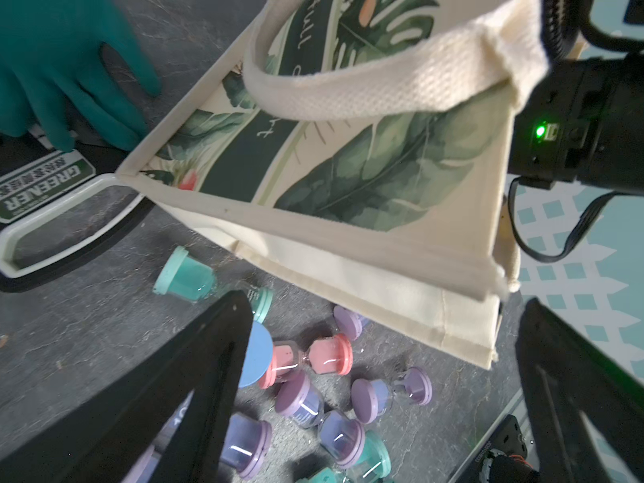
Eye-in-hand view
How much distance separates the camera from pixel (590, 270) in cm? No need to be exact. 46 cm
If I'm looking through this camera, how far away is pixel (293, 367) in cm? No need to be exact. 26 cm
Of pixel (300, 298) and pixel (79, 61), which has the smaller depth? Pixel (79, 61)
